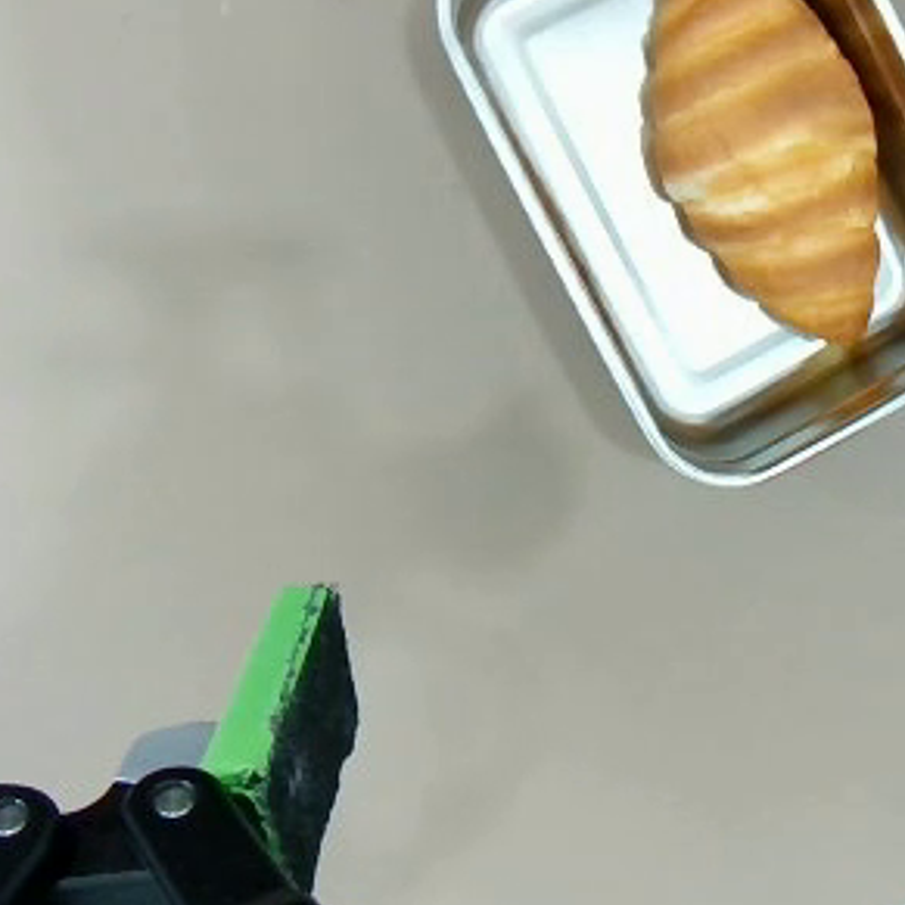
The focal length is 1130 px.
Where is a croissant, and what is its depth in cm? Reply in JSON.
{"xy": [760, 125], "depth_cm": 33.9}
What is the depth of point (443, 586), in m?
0.376
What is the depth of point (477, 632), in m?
0.379
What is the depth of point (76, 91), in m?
0.349
